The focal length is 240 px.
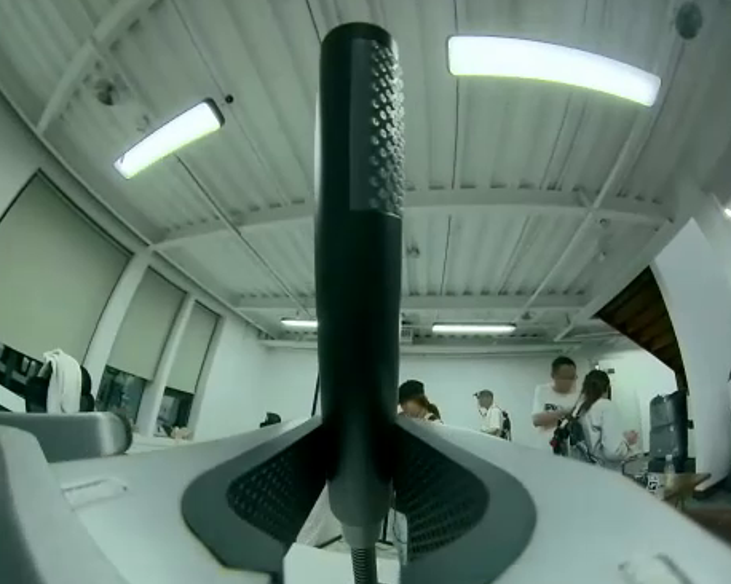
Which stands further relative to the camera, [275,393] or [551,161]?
[275,393]

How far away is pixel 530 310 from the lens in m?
2.792

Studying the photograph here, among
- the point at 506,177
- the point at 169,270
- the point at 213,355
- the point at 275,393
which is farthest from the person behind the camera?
the point at 275,393

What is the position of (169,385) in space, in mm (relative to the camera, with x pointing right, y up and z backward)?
(-2856, -1334, -2796)

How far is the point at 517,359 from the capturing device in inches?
148.95

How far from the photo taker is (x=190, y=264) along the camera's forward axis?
2955 mm

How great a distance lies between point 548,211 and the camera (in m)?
1.515

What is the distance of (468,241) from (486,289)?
0.991 m

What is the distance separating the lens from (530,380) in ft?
11.639

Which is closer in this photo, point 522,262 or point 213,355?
point 522,262

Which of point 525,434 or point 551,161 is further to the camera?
point 525,434

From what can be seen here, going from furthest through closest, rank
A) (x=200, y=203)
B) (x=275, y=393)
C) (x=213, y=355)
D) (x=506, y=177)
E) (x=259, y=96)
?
(x=275, y=393) → (x=213, y=355) → (x=200, y=203) → (x=506, y=177) → (x=259, y=96)

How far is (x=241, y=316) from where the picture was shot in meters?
4.181

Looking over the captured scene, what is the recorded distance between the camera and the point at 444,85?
1118mm

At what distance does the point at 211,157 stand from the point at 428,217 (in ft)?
6.220

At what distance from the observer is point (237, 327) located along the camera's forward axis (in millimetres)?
4053

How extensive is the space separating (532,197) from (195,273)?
399.5 cm

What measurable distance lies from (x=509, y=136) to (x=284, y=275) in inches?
111.61

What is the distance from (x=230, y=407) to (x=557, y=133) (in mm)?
5383

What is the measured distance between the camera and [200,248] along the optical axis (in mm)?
2710

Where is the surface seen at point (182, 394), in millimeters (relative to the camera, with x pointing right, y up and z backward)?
(-2864, -1584, -3045)

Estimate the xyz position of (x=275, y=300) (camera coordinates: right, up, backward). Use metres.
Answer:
(-1.425, -0.133, -3.671)

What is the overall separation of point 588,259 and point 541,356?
91.39 inches
